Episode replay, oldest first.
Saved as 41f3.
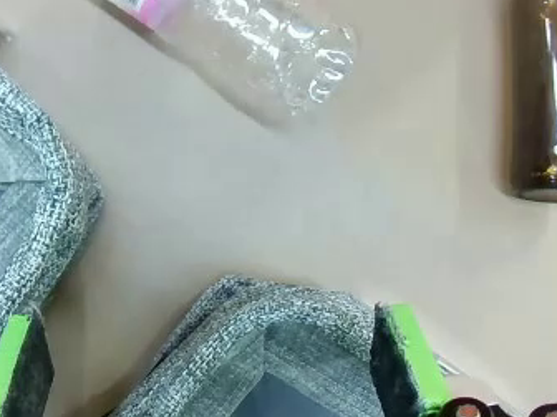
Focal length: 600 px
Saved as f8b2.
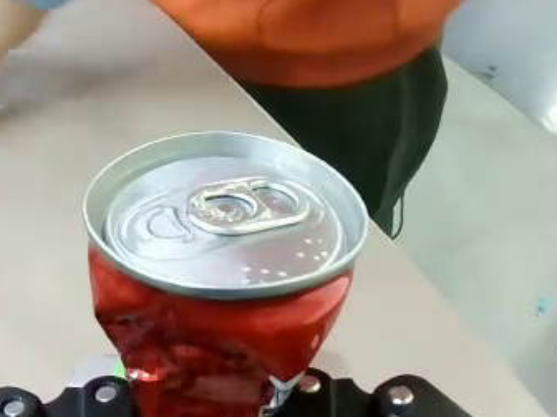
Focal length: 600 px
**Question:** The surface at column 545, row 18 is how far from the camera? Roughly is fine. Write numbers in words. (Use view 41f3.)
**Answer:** eleven inches

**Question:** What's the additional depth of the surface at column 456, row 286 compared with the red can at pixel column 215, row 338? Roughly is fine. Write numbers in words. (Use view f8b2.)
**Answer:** forty-eight inches

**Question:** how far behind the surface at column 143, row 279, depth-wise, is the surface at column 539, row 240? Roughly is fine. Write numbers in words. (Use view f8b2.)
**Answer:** fifty-one inches

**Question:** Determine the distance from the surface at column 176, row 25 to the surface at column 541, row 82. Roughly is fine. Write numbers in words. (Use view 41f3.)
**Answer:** seven inches

